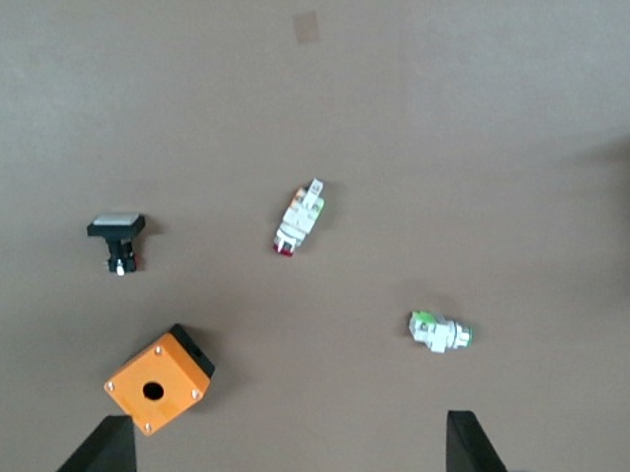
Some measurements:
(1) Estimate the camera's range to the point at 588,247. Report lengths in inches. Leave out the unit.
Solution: 22.2
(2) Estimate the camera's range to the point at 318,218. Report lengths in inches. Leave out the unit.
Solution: 22.2
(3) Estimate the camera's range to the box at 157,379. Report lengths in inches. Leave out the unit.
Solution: 21.1
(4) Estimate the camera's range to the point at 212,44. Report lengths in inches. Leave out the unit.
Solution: 20.9
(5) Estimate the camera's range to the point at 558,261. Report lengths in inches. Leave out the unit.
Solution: 22.4
